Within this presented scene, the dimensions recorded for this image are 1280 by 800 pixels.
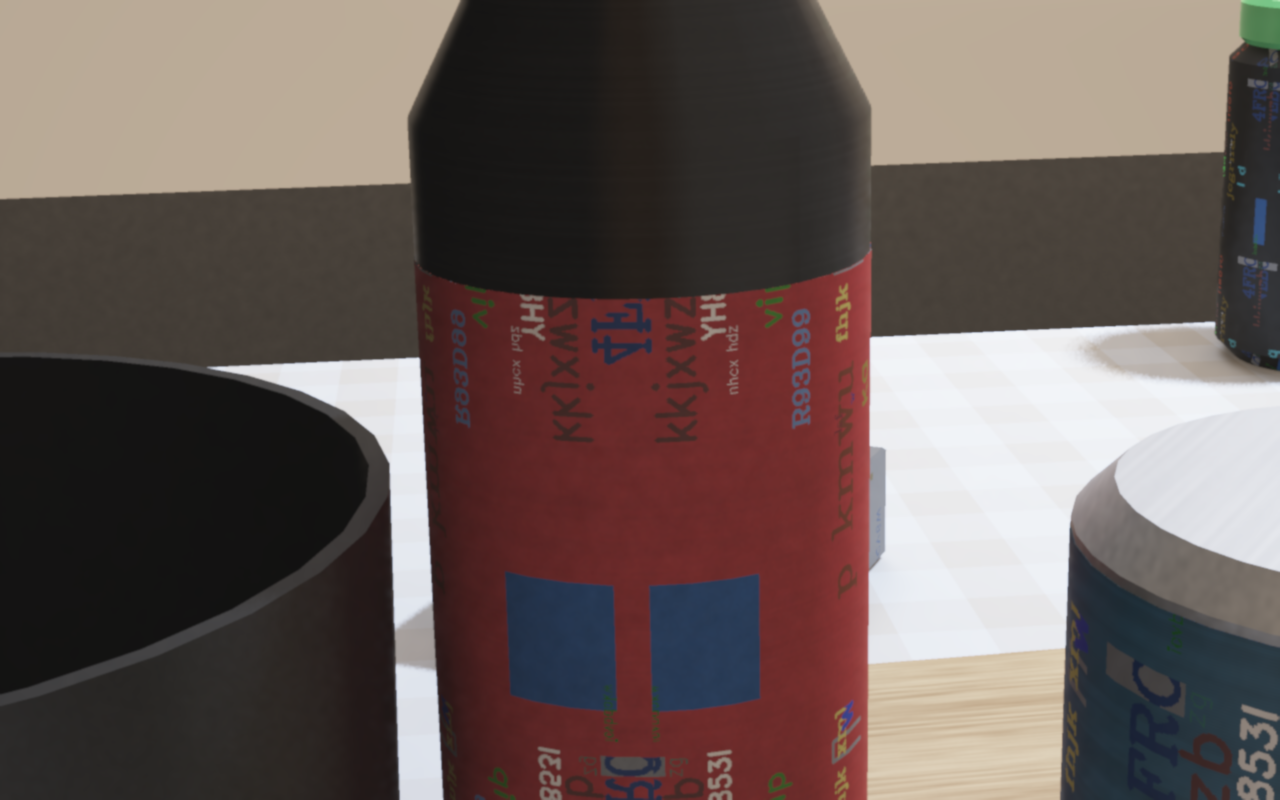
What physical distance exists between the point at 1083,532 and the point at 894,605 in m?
0.31

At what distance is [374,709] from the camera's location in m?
0.29

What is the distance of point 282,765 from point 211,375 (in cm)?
10.9

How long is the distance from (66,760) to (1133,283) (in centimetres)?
359.8

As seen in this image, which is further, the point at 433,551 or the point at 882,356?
the point at 882,356

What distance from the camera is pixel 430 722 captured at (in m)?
0.45

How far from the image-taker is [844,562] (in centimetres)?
31.1

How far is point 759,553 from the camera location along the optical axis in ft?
0.98

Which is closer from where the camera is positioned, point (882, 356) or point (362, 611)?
point (362, 611)

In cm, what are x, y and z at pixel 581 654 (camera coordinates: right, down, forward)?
(-0.8, 3.6, 30.0)

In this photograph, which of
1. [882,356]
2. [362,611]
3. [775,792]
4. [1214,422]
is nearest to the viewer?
[1214,422]

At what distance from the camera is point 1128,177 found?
15.342 ft

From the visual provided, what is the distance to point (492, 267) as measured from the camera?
0.29 meters

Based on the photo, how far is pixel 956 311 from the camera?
11.620 feet

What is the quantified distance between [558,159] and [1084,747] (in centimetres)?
11.5

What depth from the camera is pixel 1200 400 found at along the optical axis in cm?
66.5

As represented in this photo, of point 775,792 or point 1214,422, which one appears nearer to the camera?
point 1214,422

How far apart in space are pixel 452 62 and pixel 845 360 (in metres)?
0.07

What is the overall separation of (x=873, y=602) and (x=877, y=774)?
93 millimetres

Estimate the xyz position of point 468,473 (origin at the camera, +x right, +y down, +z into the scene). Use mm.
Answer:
(-24, 10, 303)

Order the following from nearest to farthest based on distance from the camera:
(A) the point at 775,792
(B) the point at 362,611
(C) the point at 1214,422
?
(C) the point at 1214,422, (B) the point at 362,611, (A) the point at 775,792

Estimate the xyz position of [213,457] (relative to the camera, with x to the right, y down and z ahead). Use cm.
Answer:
(-7.2, 1.0, 36.1)

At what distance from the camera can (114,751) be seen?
0.785 ft
